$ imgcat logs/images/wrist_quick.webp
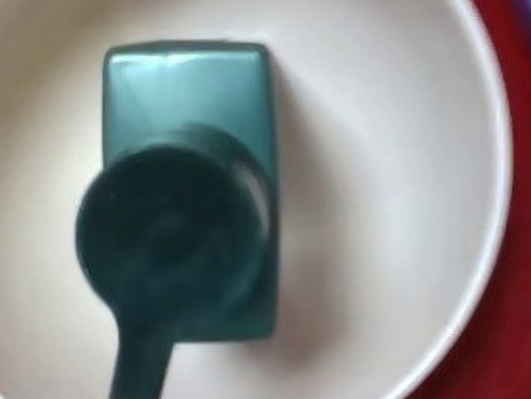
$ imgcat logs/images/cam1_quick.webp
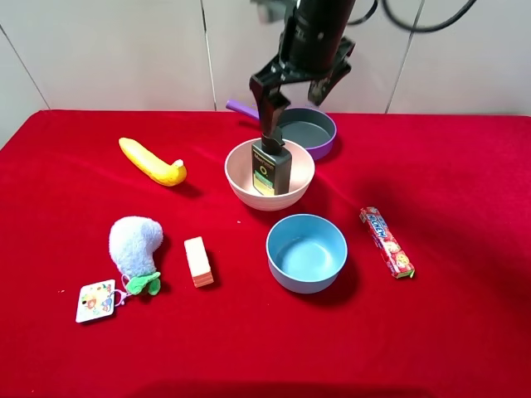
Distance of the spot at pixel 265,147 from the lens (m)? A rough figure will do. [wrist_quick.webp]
Maybe 0.19 metres.
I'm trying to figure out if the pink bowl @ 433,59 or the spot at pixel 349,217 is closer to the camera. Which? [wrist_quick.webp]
Looks like the pink bowl @ 433,59.
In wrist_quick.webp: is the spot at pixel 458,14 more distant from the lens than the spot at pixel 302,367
no
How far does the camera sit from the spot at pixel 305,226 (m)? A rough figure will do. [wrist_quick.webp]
It's roughly 0.29 metres from the lens.
